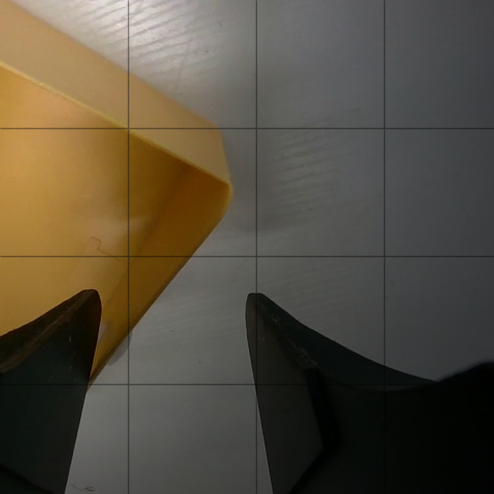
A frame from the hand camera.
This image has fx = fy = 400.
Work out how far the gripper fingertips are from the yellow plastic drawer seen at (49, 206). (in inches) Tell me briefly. The fingertips are 2.7 in from the yellow plastic drawer seen at (49, 206).
